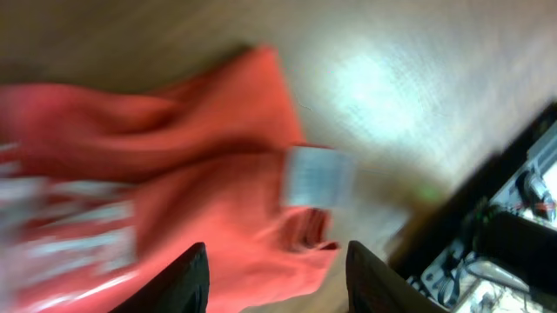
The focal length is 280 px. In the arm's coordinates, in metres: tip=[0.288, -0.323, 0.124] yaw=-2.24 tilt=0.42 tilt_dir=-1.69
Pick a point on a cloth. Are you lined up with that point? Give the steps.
Cloth: pixel (194, 140)
Where the gripper would land: (228, 180)
Error right in the picture ≈ -0.016 m
Error up in the picture ≈ 0.022 m
Picture right, in the arm's axes = (cos(yaw), sin(yaw)) = (cos(-2.24), sin(-2.24)) = (-0.620, -0.784)
Picture up, in the arm's axes = (-sin(yaw), cos(yaw)) = (0.784, -0.620)
Move = error right × picture right + error up × picture up = -0.016 × (-0.620, -0.784) + 0.022 × (0.784, -0.620) = (0.027, -0.001) m
Target = tip + move = (0.288, -0.323) + (0.027, -0.001) = (0.315, -0.324) m
Length of the move = √(0.027² + (-0.001)²) = 0.027 m
Lined up (within 0.02 m)? 0.027 ≥ 0.02, so no
